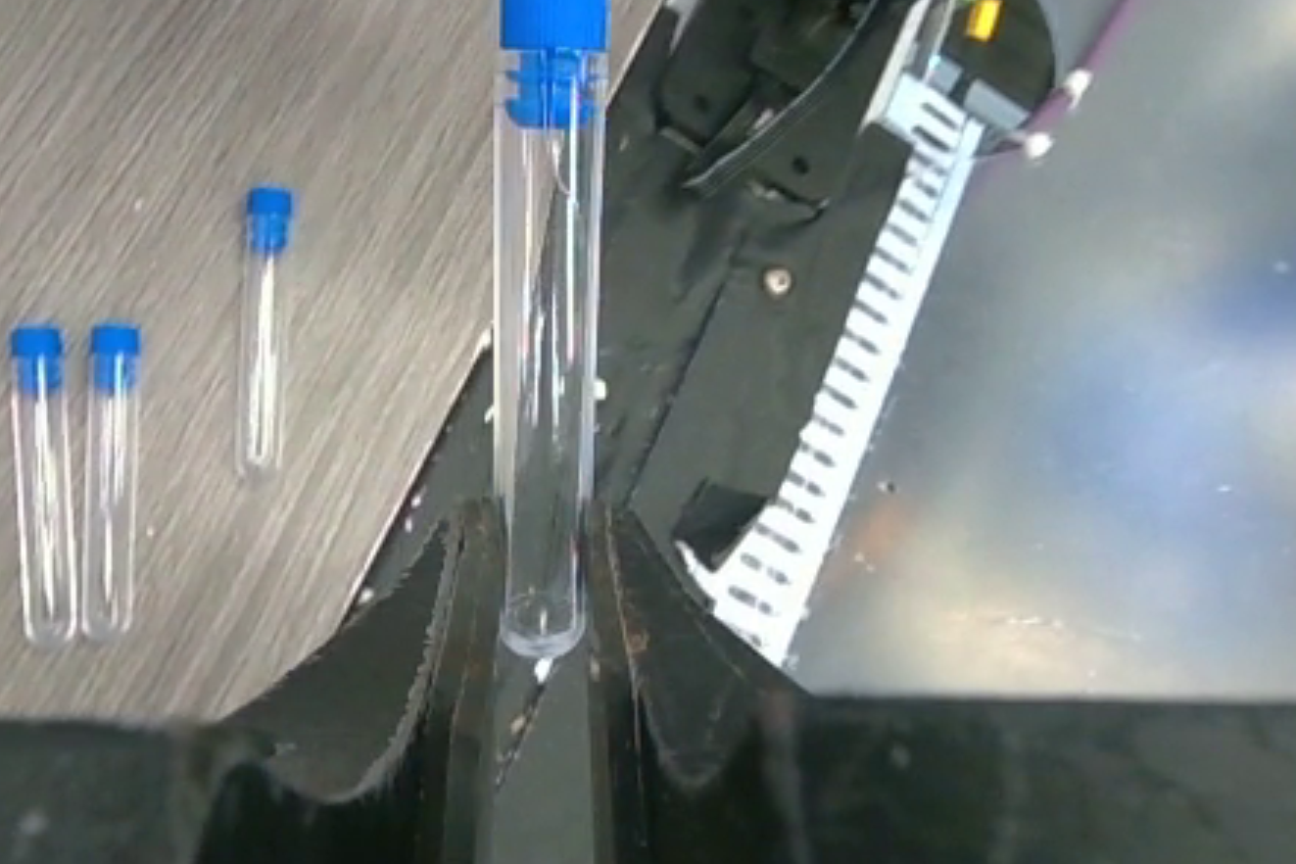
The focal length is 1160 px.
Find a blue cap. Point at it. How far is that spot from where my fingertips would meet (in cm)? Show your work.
Where the fingertips would meet: at (540, 524), depth: about 14.9 cm
Blue cap: at (548, 10), depth: about 12.8 cm
Forward = object depth - fingertip depth = 12.8 - 14.9 = -2.1 cm
Right of the fingertips: about 0.1 cm
Down from the fingertips: about -6.0 cm
Distance = sqrt(forward^2 + right^2 + down^2) = sqrt((-2.1)^2 + 0.1^2 + (-6.0)^2) = 6.4 cm
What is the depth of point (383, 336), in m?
0.345
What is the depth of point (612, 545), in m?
0.121
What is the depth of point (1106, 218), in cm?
44.1
